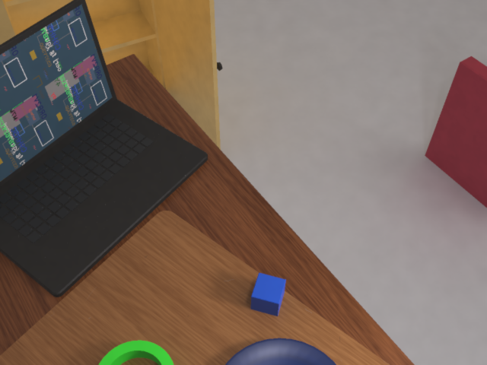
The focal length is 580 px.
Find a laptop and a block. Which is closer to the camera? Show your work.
Laptop: pixel (74, 153), depth ≈ 98.5 cm
Block: pixel (268, 294), depth ≈ 79.0 cm
Depths: 79.0 < 98.5
Closer to the camera: block
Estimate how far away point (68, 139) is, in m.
1.006
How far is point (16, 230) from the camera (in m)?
0.887
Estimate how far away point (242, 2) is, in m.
2.751
